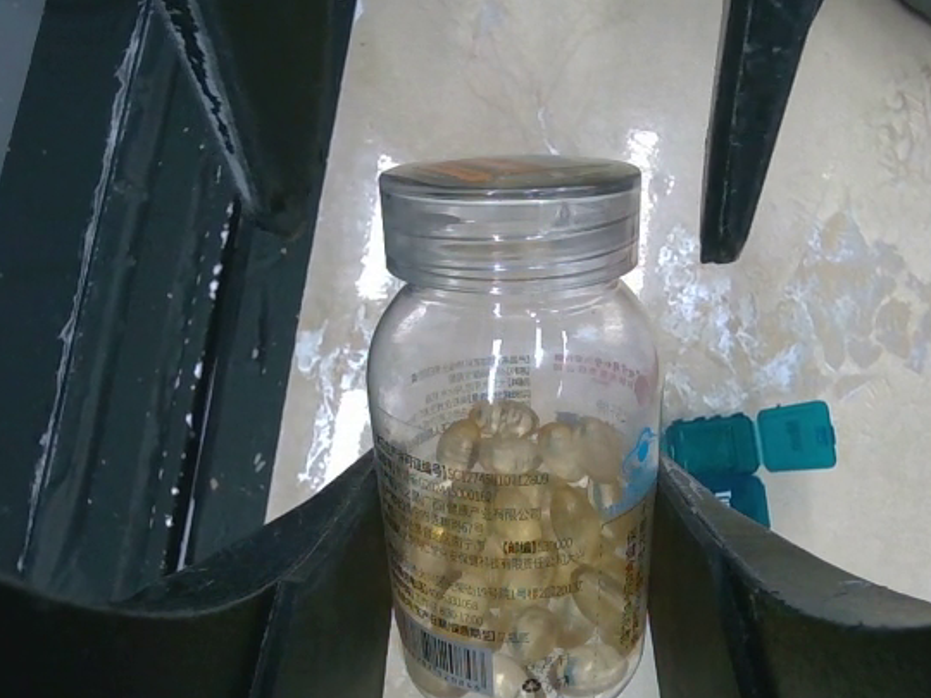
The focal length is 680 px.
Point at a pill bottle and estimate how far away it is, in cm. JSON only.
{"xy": [512, 380], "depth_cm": 10.0}
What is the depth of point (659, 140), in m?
0.351
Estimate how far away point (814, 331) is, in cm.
34.1
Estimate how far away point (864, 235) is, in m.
0.349
